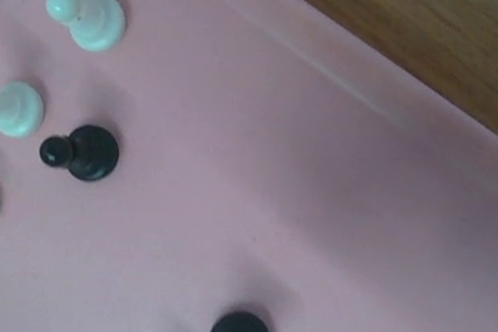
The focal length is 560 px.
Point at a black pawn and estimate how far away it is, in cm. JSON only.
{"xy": [88, 152], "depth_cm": 14.5}
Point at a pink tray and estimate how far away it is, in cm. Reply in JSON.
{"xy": [455, 296], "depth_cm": 12.8}
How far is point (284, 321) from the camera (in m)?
0.142
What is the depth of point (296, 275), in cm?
14.0
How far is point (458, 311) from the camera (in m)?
0.128
